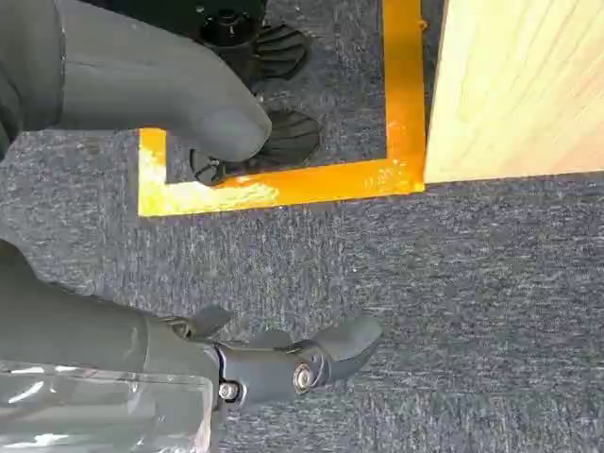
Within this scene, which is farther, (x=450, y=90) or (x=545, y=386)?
(x=545, y=386)

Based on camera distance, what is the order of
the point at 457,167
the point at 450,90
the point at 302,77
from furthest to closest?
the point at 302,77
the point at 457,167
the point at 450,90

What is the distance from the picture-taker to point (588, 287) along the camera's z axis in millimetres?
603

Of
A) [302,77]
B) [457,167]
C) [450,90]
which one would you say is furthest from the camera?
[302,77]

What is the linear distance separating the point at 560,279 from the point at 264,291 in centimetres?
44.9

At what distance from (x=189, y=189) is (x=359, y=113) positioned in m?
0.34

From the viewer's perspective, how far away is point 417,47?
70.4cm

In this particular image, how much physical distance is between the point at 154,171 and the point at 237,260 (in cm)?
25.7

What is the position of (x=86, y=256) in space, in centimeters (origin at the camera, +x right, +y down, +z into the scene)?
(-44.6, 6.2, 81.1)

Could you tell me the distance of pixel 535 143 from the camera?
493 mm

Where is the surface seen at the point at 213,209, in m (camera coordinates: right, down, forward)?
(-0.166, -0.033, 0.755)

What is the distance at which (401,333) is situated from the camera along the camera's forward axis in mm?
649

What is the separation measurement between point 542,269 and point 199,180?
1.891 ft

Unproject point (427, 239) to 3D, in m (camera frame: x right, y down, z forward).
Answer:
(0.196, 0.020, 0.660)

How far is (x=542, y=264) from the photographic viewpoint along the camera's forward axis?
619 millimetres

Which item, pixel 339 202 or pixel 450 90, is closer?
pixel 450 90

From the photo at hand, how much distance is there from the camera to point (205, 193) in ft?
2.50

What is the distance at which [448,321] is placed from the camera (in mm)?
637

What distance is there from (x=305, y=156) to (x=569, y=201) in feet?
1.33

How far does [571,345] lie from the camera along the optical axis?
598mm

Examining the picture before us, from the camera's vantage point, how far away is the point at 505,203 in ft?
2.10

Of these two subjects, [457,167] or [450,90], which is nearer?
[450,90]

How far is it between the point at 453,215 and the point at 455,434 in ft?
1.07
